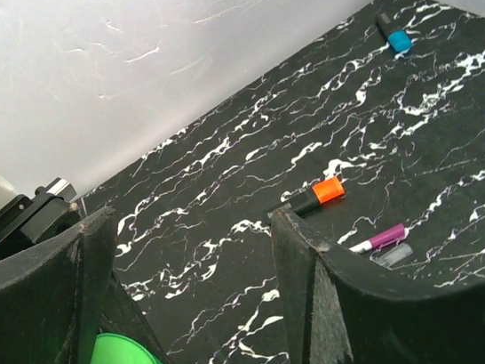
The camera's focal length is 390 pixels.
Suppose the picture is rotated 360 degrees. Which side of the gripper would the orange-capped black marker at (x=326, y=190) then be on, right or left?
Right
To get the orange-capped black marker at (x=326, y=190) centred in the shot as soon as possible, should the camera turn right or left?
Right
To come at the purple-capped white pen at (x=393, y=235) from its side facing away from the gripper, should you approach it from its left or right, in the camera's view?
Right
